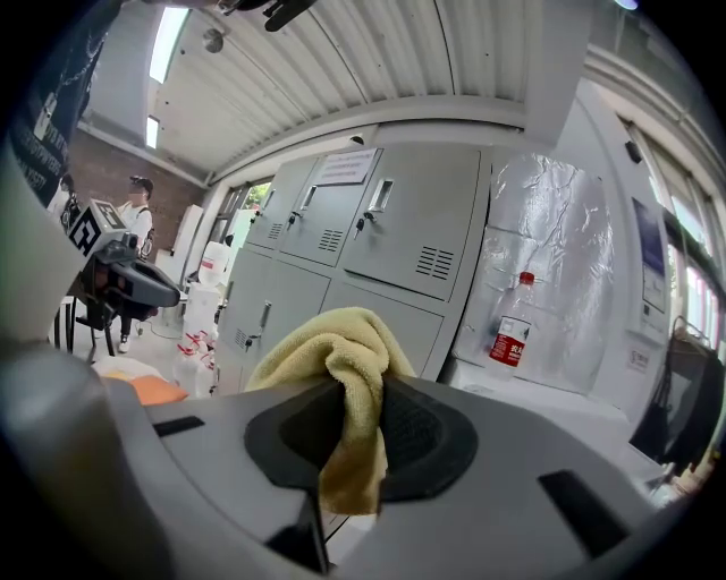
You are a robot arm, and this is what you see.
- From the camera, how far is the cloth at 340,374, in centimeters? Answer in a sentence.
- Relative to the camera, the cloth at 340,374 sits at a depth of 9.1cm.
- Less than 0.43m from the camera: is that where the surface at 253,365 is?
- No
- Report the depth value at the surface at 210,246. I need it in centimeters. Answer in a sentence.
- The z-distance from the camera to the surface at 210,246 is 148.3cm.
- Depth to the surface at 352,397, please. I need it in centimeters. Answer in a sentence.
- Measured from the camera, the surface at 352,397 is 8.7cm away.
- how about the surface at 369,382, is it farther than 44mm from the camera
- Yes
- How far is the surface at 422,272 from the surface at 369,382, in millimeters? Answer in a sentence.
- The vector from the surface at 422,272 to the surface at 369,382 has a length of 304mm.
